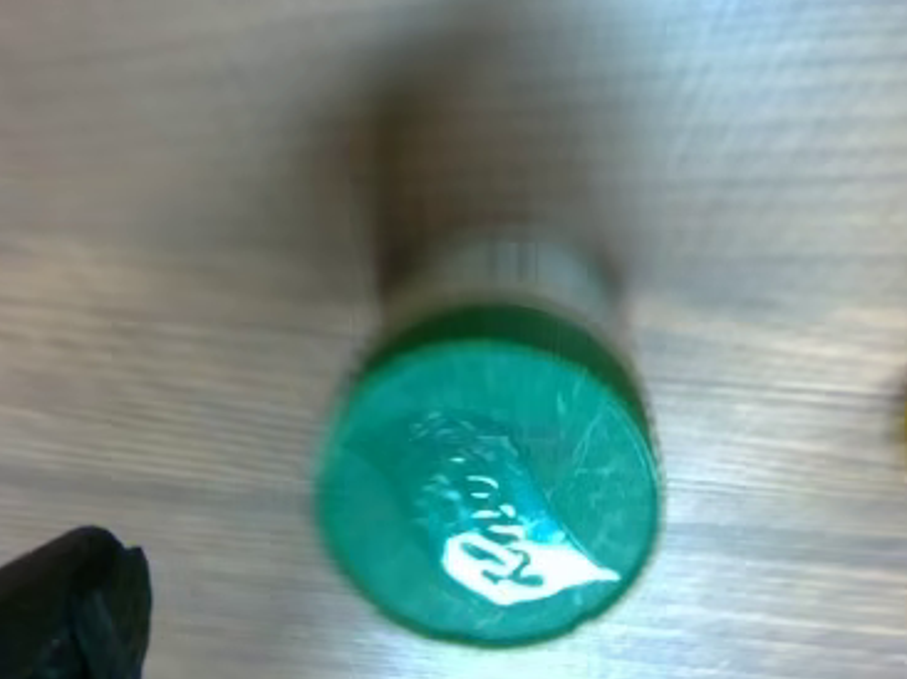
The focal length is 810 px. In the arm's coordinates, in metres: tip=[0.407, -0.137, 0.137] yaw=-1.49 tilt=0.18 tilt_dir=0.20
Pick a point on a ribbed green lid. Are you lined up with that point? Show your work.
Ribbed green lid: at (489, 504)
Where the gripper would land: (512, 381)
Offset right in the image ~ -0.004 m
Offset up in the image ~ -0.026 m
Image right, in the arm's axes = (cos(yaw), sin(yaw)) = (cos(-1.49), sin(-1.49)) = (0.081, -0.997)
Image up, in the arm's axes = (-sin(yaw), cos(yaw)) = (0.997, 0.081)
Move = offset right * image right + offset up * image up = -0.004 * (0.081, -0.997) + (-0.026) * (0.997, 0.081) = (-0.026, 0.002) m
Goal = tip + move = (0.407, -0.137) + (-0.026, 0.002) = (0.381, -0.135) m
Distance to move = sqrt((-0.026)**2 + 0.002**2) = 0.026 m
Lined up (within 0.02 m)? 0.026 >= 0.02, so no
